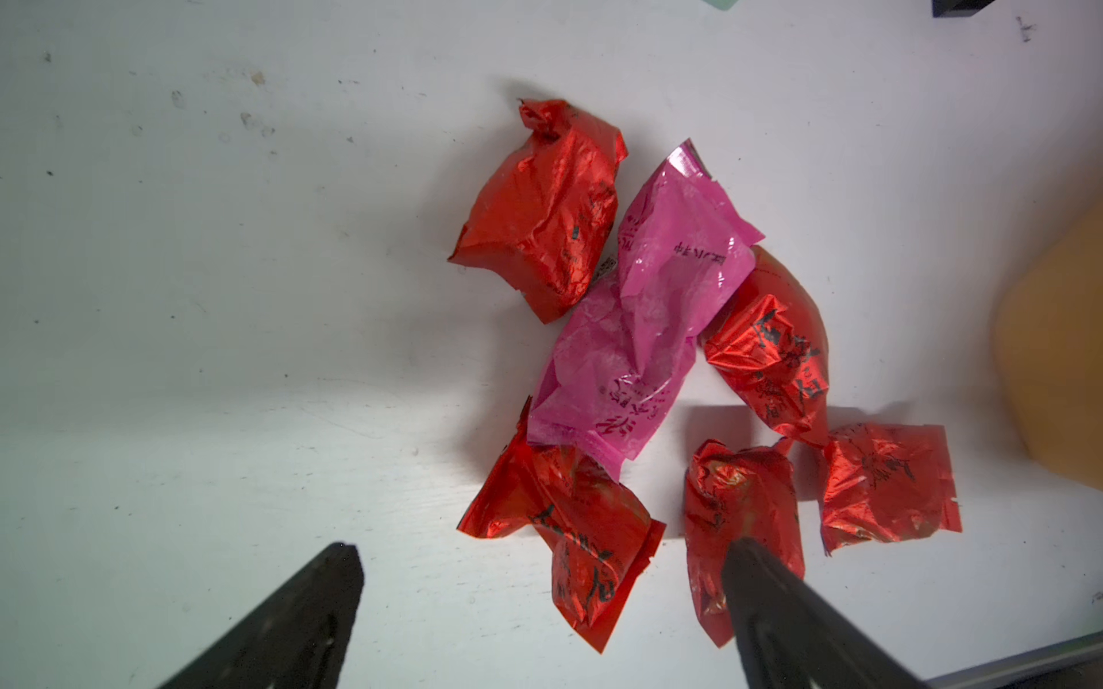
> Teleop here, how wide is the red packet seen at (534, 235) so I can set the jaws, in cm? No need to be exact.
5
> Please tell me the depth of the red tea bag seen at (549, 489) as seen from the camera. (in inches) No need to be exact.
6
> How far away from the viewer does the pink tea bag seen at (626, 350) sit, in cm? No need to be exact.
15
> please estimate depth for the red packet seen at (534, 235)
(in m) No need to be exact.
0.14
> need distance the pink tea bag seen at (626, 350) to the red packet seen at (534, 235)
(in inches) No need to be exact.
2
